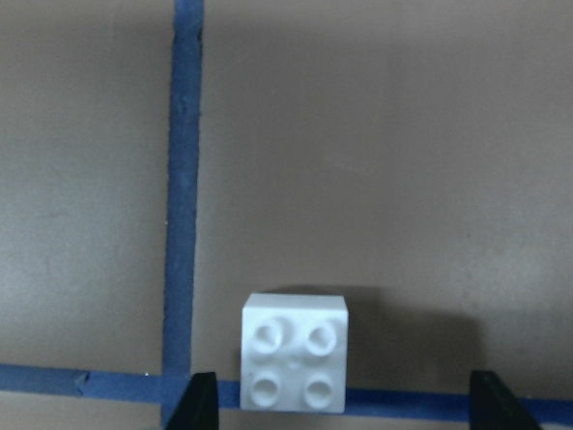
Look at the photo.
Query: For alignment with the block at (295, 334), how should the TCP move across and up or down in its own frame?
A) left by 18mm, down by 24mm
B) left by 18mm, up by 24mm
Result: B) left by 18mm, up by 24mm
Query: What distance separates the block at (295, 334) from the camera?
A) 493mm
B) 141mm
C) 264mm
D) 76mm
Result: B) 141mm
